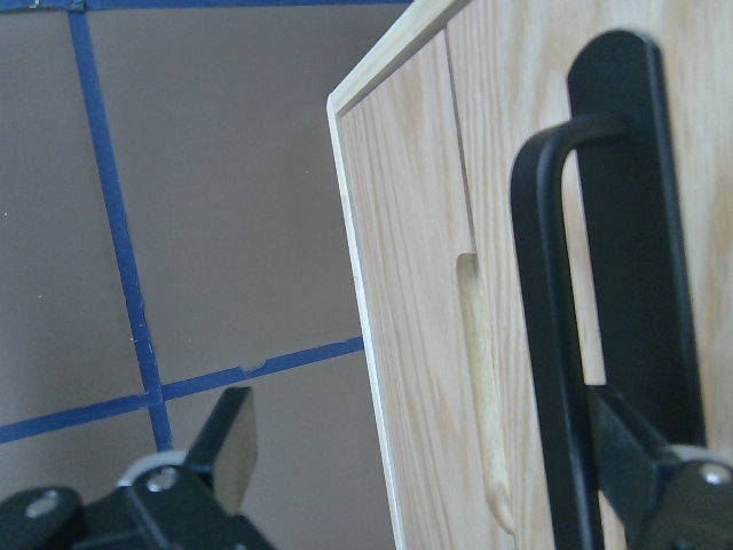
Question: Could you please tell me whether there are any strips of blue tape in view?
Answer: Yes, there are.

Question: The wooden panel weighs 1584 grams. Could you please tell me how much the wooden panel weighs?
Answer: The wooden panel weighs 1584 grams.

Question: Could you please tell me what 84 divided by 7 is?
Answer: 84 divided by 7 is 12.

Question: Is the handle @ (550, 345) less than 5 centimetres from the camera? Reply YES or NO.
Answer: NO

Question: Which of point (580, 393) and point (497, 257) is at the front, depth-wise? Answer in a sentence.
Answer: Point (580, 393) sits closer.

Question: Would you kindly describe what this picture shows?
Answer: A gripper's two fingers are near a light wooden panel with a black bar handle and a recessed groove, beside a brown surface marked with blue tape.

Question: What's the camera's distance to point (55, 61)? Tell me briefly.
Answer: 29.5 centimetres from the camera.

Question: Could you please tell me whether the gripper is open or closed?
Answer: The gripper is open.

